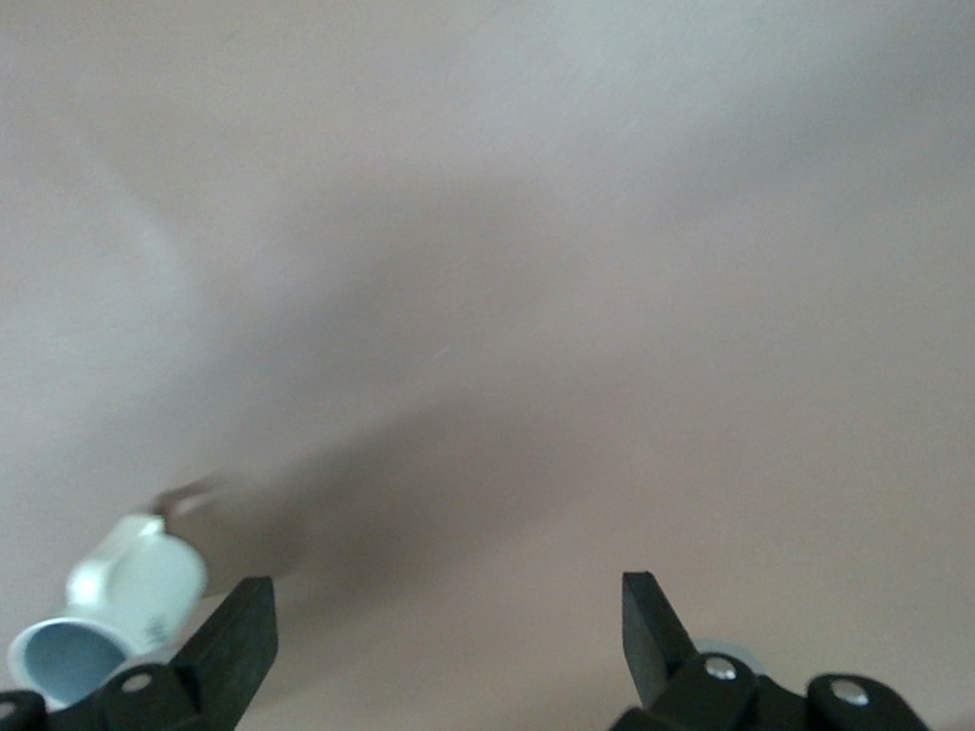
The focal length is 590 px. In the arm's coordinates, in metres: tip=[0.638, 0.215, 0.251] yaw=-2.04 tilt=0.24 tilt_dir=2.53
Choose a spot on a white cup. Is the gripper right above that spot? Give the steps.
White cup: at (137, 590)
Where the gripper would land: (483, 327)
Gap right in the image ≈ -0.241 m
Gap up in the image ≈ -0.172 m
Image right, in the arm's axes = (cos(yaw), sin(yaw)) = (cos(-2.04), sin(-2.04)) = (-0.452, -0.892)
Image up, in the arm's axes = (-sin(yaw), cos(yaw)) = (0.892, -0.452)
Move = gap right * image right + gap up * image up = -0.241 * (-0.452, -0.892) + (-0.172) * (0.892, -0.452) = (-0.044, 0.293) m
Target = tip + move = (0.638, 0.215) + (-0.044, 0.293) = (0.594, 0.508) m
Distance to move = sqrt((-0.044)^2 + 0.293^2) = 0.296 m
Lined up (within 0.02 m)? 0.296 >= 0.02, so no
